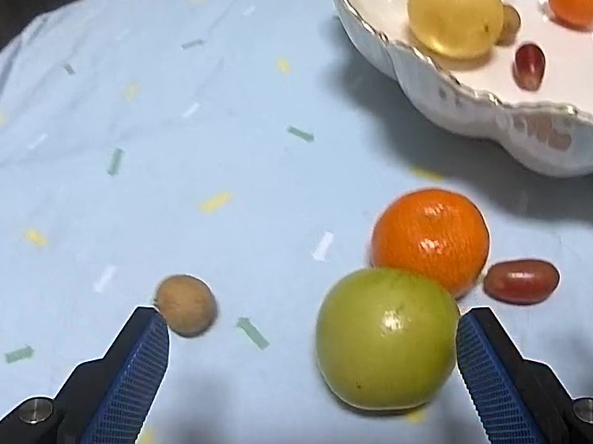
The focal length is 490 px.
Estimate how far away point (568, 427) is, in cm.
7.0
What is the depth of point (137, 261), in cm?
20.2
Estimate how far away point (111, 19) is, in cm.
34.7
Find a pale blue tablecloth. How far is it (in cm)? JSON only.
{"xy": [129, 141], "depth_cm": 25.2}
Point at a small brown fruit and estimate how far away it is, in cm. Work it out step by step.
Location: (186, 305)
Endpoints: (168, 275), (205, 332)
Apparent size = √((205 - 168)² + (332 - 275)²) = 68 px
Real size ≈ 2.5 cm
Distance = focal length · real size / apparent size = 490 · 2.5 / 68 = 18.0 cm
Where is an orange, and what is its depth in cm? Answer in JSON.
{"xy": [431, 240], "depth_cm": 16.9}
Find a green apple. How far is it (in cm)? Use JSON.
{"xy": [386, 340], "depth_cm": 13.5}
